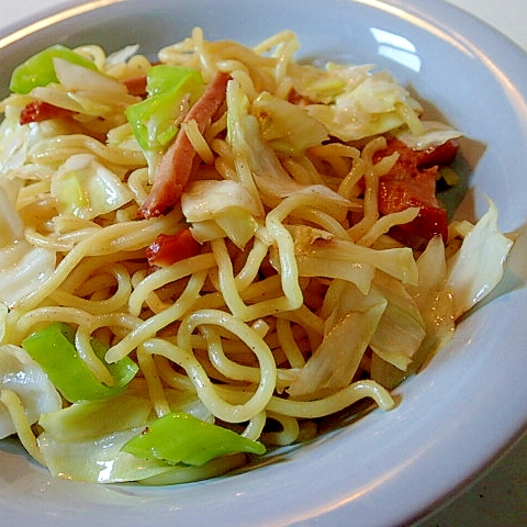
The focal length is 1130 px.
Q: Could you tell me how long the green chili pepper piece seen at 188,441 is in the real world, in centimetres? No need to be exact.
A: 4
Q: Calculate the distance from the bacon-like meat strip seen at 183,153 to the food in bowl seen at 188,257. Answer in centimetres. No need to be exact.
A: 3
